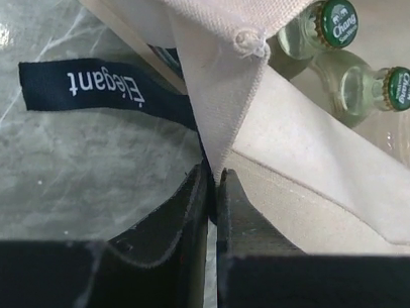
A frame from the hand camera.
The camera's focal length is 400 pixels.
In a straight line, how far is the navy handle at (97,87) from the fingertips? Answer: 19.0 centimeters
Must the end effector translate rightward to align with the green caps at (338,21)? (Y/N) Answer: Y
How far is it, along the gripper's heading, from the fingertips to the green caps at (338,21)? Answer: 9.5 centimeters
